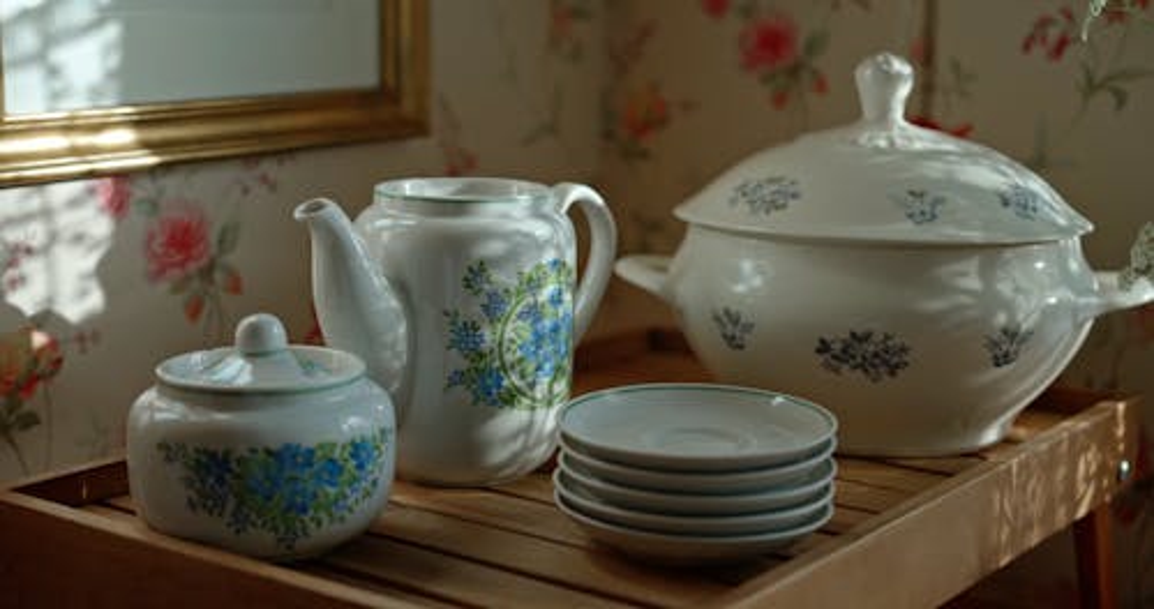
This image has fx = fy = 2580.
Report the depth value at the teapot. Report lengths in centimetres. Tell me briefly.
Estimated at 134 centimetres.
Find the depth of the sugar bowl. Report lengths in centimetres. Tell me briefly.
The sugar bowl sits about 122 centimetres away.
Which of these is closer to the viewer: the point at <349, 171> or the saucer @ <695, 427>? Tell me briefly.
the saucer @ <695, 427>
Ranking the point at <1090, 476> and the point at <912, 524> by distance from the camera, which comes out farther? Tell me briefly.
The point at <1090, 476>, I'd say.
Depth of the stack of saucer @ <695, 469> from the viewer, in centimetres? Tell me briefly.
The depth is 124 centimetres.
